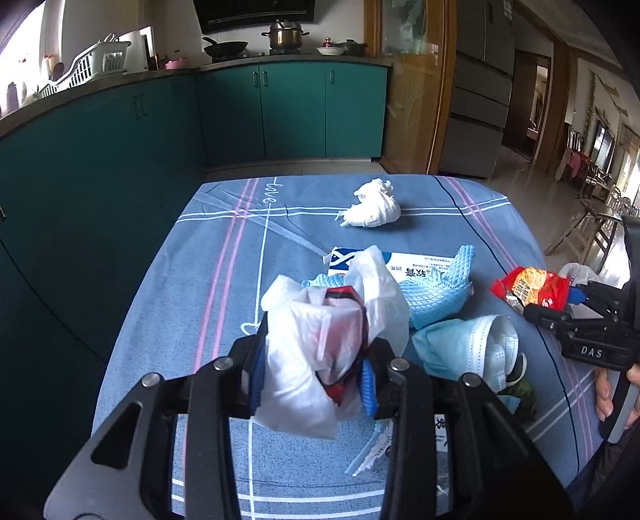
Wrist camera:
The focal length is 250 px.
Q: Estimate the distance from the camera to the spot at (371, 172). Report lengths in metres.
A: 1.583 meters.
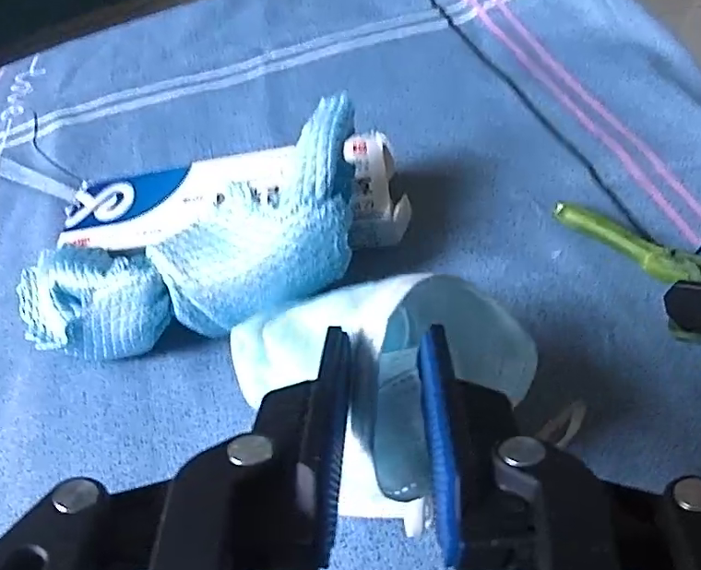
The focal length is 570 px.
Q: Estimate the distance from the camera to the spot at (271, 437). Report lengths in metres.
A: 0.087 meters.
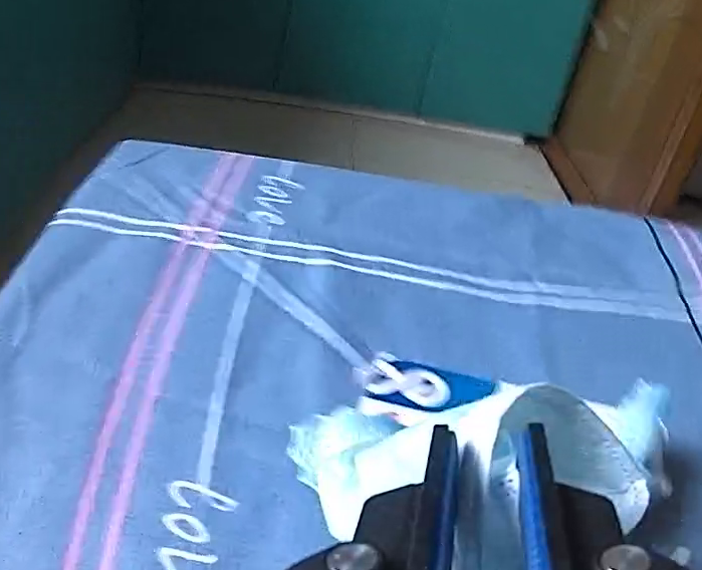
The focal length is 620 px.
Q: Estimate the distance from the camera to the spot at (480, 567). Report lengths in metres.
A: 0.103 meters.
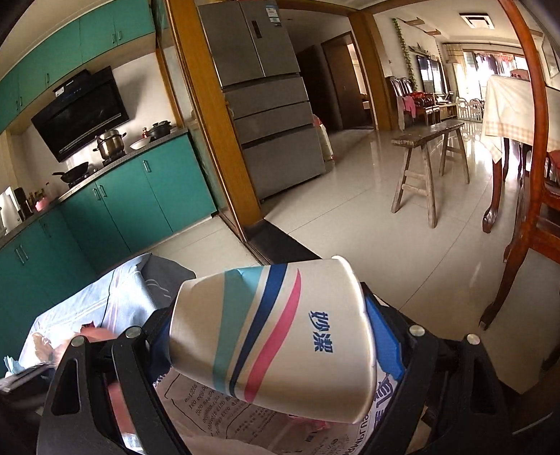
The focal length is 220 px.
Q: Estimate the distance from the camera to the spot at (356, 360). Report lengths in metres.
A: 0.072 meters.
